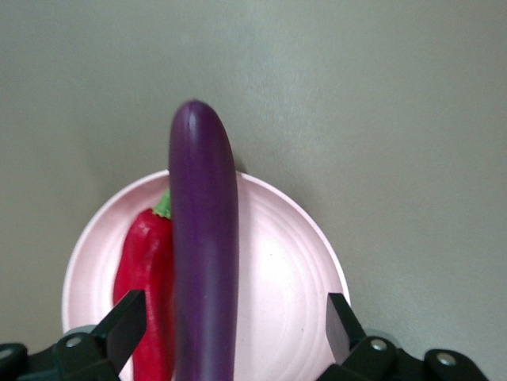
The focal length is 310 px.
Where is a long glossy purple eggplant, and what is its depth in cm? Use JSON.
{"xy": [201, 163], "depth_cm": 15.5}
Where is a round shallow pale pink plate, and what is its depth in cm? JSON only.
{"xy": [289, 265], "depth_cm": 21.2}
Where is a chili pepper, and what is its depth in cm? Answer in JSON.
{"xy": [146, 266], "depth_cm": 18.4}
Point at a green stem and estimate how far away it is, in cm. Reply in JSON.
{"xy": [162, 209], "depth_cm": 19.4}
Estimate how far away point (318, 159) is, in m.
0.216
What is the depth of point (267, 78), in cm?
22.3
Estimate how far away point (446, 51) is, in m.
0.204
